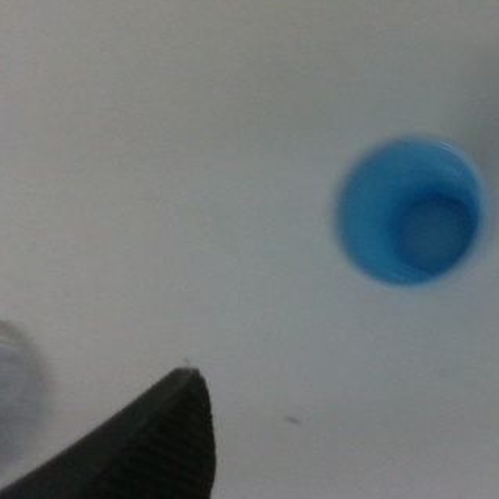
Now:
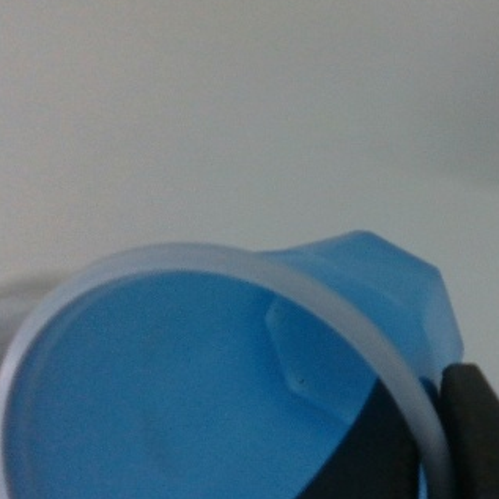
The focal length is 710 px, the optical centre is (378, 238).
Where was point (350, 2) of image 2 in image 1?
[148, 131]
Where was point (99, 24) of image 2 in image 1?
[24, 175]
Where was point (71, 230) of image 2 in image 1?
[20, 289]
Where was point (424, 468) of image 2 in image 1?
on the gripper
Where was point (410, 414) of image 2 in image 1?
on the gripper
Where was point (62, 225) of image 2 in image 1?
[15, 288]
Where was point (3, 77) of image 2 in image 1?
out of view
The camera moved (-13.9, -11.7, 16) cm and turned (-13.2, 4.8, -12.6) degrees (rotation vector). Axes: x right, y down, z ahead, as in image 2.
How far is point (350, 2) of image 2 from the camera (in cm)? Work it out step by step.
Same point in image 1: (148, 131)
Lens distortion: small
Without the rotation = (148, 131) rotated by (13.2, -4.8, 12.6) degrees = (112, -112)
Parallax in x = 112 - 350 = -238 px
Pixels from centre = 112 - 378 = -266 px
Depth = (focal length · move right - pixels from centre · move ahead) / parallax = (710 · (-13.9) - (-266) · 16) / (-238) = (-9869 - (-4256)) / (-238) = -5613 / (-238) = 23.6 cm
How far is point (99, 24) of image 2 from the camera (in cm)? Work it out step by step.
Same point in image 1: (24, 175)
Lens distortion: small
Without the rotation = (24, 175) rotated by (13.2, -4.8, 12.6) degrees = (-35, -96)
Parallax in x = -35 - 99 = -134 px
Pixels from centre = -35 - 378 = -413 px
Depth = (focal length · move right - pixels from centre · move ahead) / parallax = (710 · (-13.9) - (-413) · 16) / (-134) = (-9869 - (-6608)) / (-134) = -3261 / (-134) = 24.3 cm
